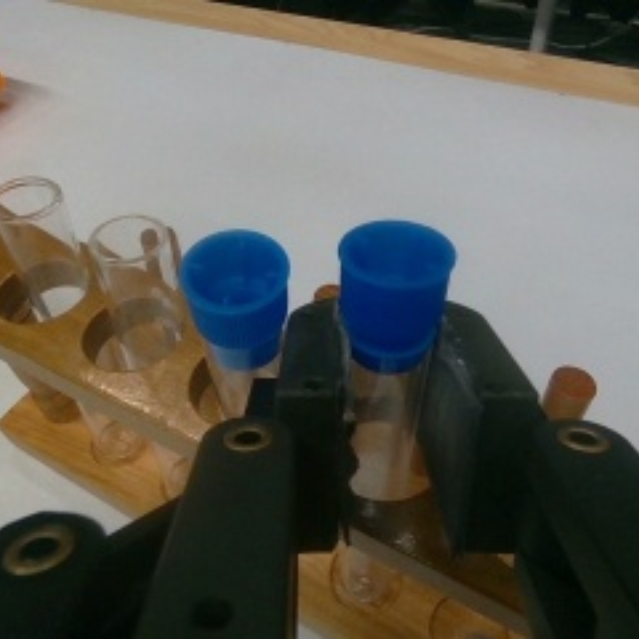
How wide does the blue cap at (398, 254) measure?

1.3 cm

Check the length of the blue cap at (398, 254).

2.0 cm

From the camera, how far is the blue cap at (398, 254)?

7.3 cm

